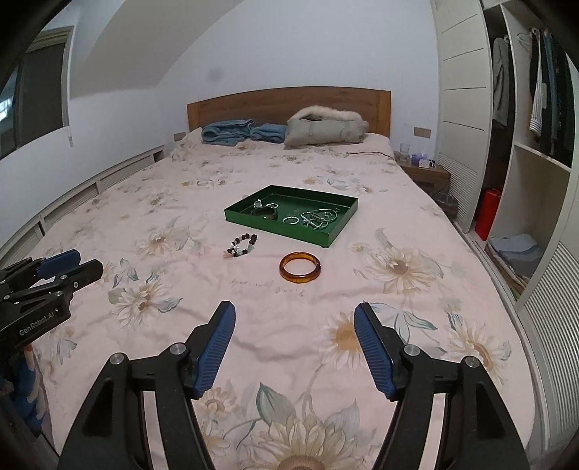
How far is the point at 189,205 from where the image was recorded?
2.251ft

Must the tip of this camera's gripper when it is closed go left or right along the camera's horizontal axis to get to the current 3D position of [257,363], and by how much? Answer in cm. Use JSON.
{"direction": "left", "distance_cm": 5.0}

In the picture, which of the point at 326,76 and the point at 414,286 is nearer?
the point at 414,286

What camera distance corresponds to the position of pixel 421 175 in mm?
1413

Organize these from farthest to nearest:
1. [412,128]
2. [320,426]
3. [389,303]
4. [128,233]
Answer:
[412,128] → [128,233] → [389,303] → [320,426]

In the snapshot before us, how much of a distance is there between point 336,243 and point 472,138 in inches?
56.06

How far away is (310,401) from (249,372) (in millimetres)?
85

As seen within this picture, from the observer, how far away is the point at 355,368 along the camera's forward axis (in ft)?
0.789

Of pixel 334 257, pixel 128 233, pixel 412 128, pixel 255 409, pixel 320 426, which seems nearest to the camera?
pixel 320 426

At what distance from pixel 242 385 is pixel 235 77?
219.0 centimetres

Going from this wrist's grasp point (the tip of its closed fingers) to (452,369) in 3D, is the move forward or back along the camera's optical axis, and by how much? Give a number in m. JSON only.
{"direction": "back", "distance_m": 0.067}

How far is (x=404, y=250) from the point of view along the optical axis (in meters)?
0.430

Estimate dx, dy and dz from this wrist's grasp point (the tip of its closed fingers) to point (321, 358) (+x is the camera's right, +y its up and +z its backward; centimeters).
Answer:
(3.3, -10.6, -12.9)

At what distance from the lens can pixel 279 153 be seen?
4.208 ft

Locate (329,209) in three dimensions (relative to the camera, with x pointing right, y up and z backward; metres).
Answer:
(0.096, 0.102, -0.600)

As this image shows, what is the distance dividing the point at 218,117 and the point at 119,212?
147.3 cm

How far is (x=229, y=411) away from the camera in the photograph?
0.200 m

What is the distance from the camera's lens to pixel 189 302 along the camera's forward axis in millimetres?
342

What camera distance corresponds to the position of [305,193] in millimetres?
673

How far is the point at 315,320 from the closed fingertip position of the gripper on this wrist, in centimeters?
19.5

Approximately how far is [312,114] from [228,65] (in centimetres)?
104.3

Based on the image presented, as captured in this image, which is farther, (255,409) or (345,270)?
(345,270)

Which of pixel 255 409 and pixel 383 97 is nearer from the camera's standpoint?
pixel 255 409

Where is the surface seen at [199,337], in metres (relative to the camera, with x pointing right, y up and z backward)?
(-0.038, -0.037, -0.079)

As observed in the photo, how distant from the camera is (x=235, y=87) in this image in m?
1.592

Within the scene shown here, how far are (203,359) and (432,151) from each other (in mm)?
2216

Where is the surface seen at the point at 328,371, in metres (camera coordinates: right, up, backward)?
(0.041, -0.154, -0.242)
